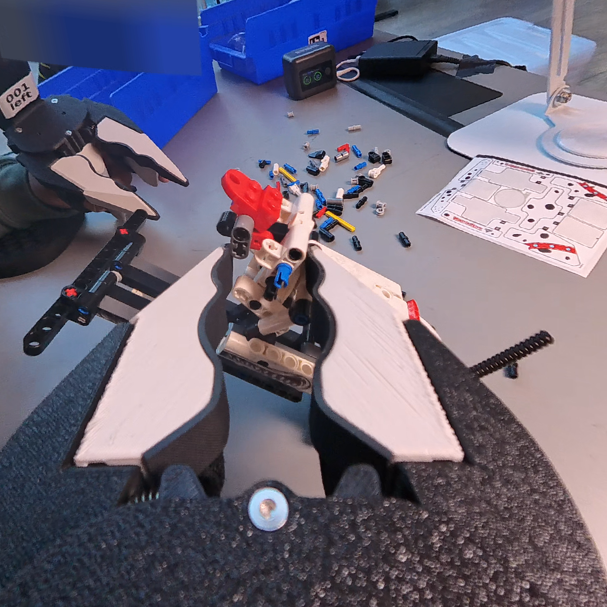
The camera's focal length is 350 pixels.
### farther from camera: the truck chassis at (x=275, y=300) than the spot at (x=216, y=103)?
Nope

### From this vantage point, how far off is the spot at (x=108, y=316), in millimetres? Roughly is fine.
I'd say 157 millimeters.

### In three-dimensional space, how far apart are the spot at (x=288, y=323) and the spot at (x=216, y=103), in millimetres? Roughly is fine.
Roughly 601 millimeters in a straight line.

### Estimate depth: the spot at (x=288, y=323). (Unit: millimetres) Roughly is fine.
About 144 millimeters from the camera.

### Is the camera more than 300 millimeters away from the spot at (x=225, y=369)?
Nope

